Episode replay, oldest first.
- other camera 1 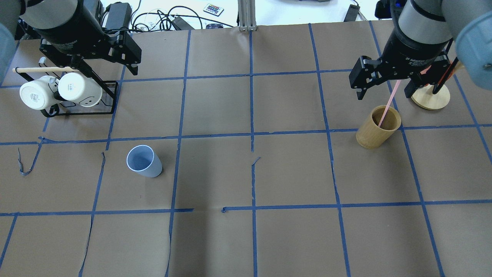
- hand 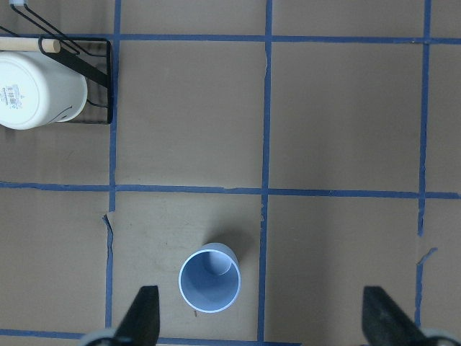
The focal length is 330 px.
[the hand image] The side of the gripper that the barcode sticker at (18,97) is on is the left.
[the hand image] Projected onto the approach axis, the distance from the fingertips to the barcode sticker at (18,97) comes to twenty-three centimetres.
